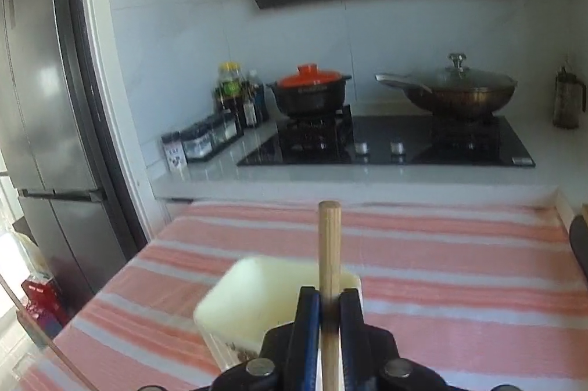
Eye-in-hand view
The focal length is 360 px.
Prompt: Is the red-lidded pot at (311, 93) over 0.41 m across? (Y/N)
Response: N

Prompt: The pink striped cloth at (483, 297) is fixed in place. Closer to the camera or farther from it: which way does the red-lidded pot at (311, 93) have to go to reach it?
Response: closer

Prompt: Horizontally, relative to the pink striped cloth at (483, 297), is the red-lidded pot at (311, 93) left or right in the picture?
Response: left

Prompt: Looking at the frame, which way is the red-lidded pot at (311, 93) from the pink striped cloth at (483, 297), up or down?
Response: up

